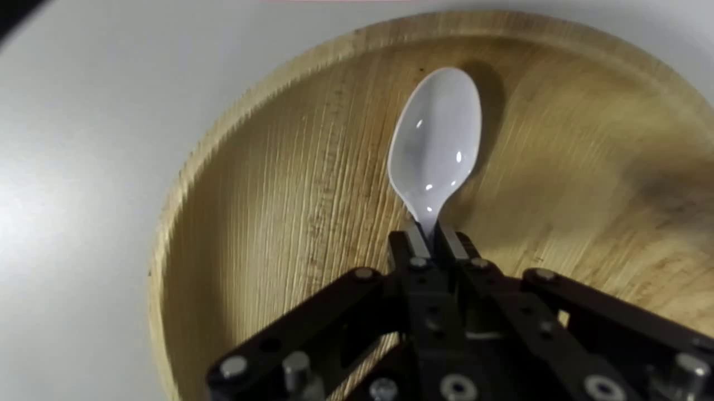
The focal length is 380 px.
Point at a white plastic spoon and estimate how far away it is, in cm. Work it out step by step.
Location: (438, 139)
Endpoints: (405, 205), (469, 76)
Span in pixels = √((469 − 405)² + (205 − 76)²) = 144 px
Real span ≈ 5.6 cm
Depth = focal length × real span ÷ span in pixels = 380 × 5.6 ÷ 144 = 14.8 cm
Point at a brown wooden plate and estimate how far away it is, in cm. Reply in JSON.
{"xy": [268, 212], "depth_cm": 17.2}
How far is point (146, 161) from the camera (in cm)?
17.3
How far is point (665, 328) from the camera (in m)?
0.10
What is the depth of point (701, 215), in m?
0.16
